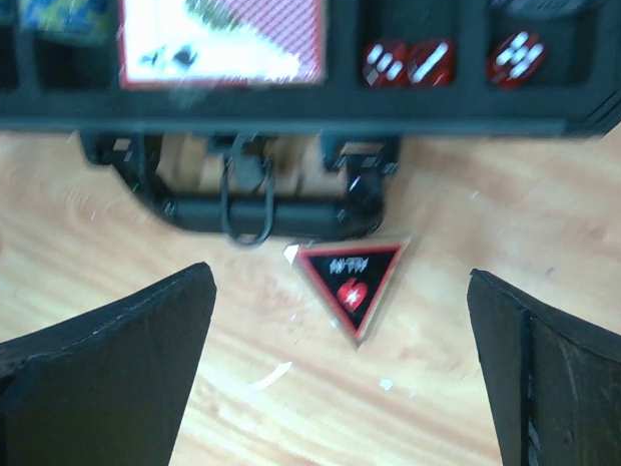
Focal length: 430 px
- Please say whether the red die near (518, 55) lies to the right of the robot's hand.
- Yes.
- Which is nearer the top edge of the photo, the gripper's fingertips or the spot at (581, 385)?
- The gripper's fingertips.
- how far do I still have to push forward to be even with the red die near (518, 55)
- Approximately 3.1 inches.
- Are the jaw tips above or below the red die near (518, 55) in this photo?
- Below.
